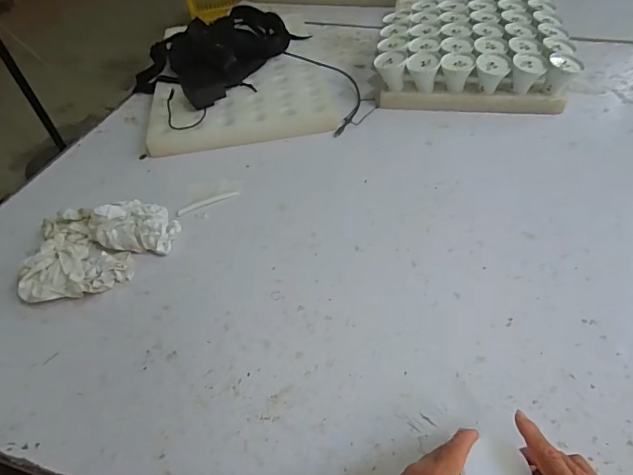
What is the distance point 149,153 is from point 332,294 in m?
0.500

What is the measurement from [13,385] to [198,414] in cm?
24.0

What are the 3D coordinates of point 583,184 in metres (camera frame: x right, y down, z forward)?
(0.445, -0.087, 0.697)

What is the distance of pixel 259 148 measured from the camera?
33.11 inches

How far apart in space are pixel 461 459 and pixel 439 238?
344mm

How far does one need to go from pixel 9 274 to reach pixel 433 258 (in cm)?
64.0

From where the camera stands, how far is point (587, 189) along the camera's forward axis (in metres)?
0.687

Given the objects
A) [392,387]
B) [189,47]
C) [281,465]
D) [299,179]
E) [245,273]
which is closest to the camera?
[281,465]

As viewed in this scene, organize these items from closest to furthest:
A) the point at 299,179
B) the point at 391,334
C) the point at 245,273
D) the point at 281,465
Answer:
the point at 281,465 → the point at 391,334 → the point at 245,273 → the point at 299,179

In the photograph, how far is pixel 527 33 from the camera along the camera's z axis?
891 millimetres

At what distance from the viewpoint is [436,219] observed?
2.190 feet

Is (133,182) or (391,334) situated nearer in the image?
(391,334)

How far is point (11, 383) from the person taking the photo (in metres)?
0.526

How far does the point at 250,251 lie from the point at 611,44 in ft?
3.414

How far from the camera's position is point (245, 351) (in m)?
0.531

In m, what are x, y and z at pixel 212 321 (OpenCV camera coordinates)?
(-0.137, 0.112, 0.564)

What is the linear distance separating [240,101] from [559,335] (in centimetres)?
73.1

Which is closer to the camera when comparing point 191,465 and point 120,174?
point 191,465

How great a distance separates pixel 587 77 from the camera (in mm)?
940

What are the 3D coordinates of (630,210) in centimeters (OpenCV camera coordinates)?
(49.2, -4.2, 65.1)

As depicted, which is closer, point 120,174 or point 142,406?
point 142,406

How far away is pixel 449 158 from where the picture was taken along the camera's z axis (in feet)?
2.538

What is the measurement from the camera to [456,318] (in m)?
0.541
